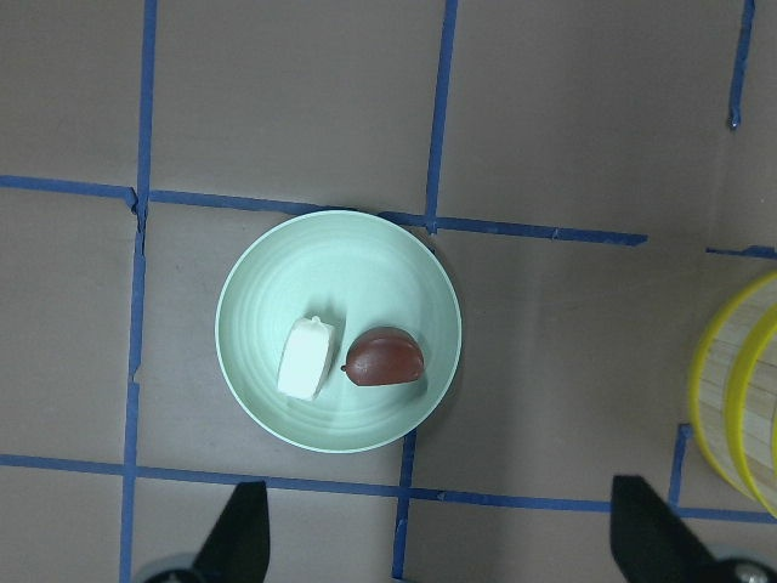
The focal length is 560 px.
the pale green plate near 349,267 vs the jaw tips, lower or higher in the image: Higher
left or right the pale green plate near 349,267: Left
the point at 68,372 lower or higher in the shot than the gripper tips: Higher
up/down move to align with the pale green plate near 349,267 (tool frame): 4.3 centimeters up
